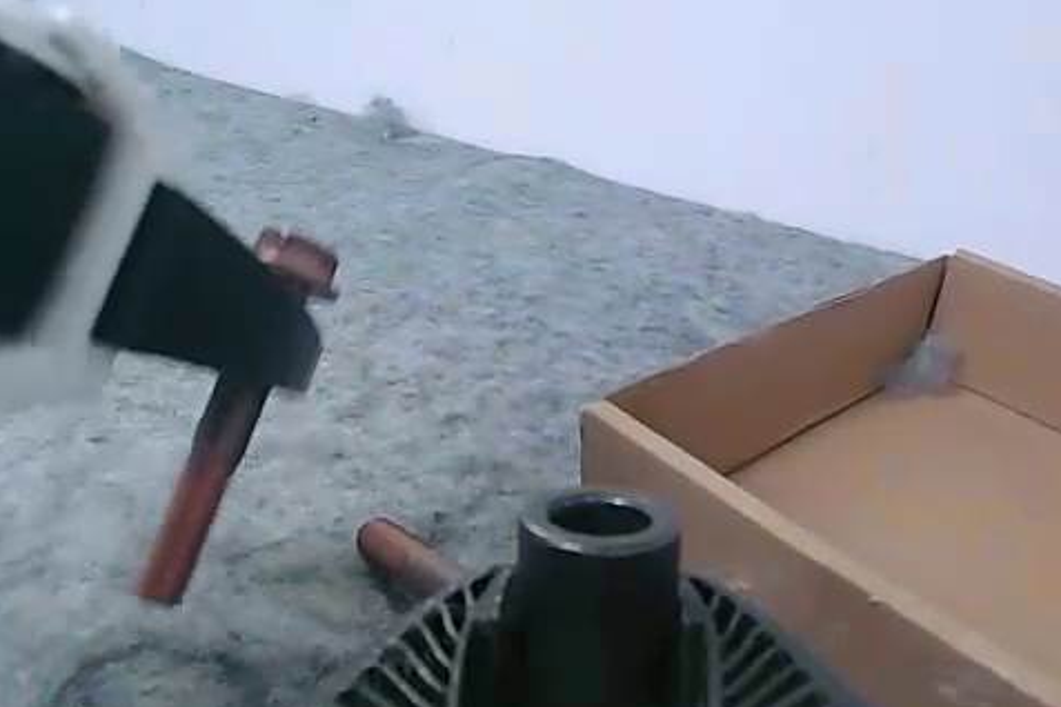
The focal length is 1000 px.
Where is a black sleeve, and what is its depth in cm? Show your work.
Position in the image: (592, 705)
Edge pixels: (501, 658), (681, 658)
Apparent size = 681 − 501 = 180 px
True size ≈ 2.1 cm
Distance from the camera = focal length × true size ÷ apparent size = 1000 × 2.1 ÷ 180 = 11.7 cm
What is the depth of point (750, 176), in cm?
45.6
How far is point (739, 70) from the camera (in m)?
0.440
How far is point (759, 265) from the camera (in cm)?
39.1
